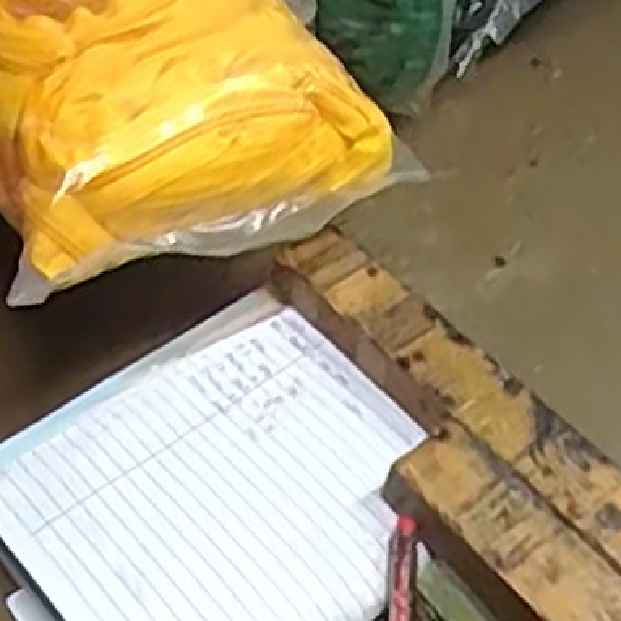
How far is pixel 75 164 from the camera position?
1.315 feet

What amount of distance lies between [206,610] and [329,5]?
1.089ft

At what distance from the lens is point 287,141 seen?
45.3 centimetres

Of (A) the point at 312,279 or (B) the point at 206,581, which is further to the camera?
(A) the point at 312,279

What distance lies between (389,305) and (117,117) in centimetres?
15.9

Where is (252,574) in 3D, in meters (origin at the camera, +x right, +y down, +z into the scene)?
(-0.023, 0.101, 0.430)

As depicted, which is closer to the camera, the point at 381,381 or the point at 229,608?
the point at 229,608

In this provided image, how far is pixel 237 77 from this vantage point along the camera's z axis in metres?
0.44

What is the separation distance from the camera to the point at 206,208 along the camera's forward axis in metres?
0.44

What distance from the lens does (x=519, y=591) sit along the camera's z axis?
41.8cm

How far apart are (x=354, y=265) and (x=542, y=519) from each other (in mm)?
142

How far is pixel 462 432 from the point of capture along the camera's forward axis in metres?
0.46

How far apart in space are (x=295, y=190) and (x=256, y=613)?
172 mm

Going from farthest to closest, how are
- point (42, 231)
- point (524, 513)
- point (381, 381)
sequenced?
point (381, 381) → point (524, 513) → point (42, 231)

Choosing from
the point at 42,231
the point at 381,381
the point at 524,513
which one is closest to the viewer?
the point at 42,231

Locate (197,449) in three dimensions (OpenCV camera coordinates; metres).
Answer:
(-0.048, 0.057, 0.457)

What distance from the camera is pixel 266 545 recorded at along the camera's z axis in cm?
43.8

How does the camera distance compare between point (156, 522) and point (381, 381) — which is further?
point (381, 381)

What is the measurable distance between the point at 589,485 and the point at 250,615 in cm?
14.2

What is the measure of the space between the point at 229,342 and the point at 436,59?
218 millimetres

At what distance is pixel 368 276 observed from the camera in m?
0.51

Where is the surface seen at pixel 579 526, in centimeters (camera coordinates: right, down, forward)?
(10.1, 8.0, 44.0)

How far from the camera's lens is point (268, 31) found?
0.46 metres
